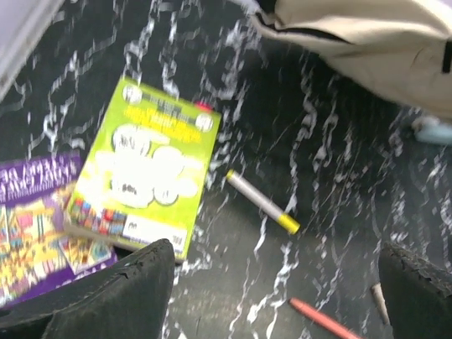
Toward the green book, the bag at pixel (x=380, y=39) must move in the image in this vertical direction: down.
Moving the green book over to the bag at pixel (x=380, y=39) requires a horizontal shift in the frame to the right.
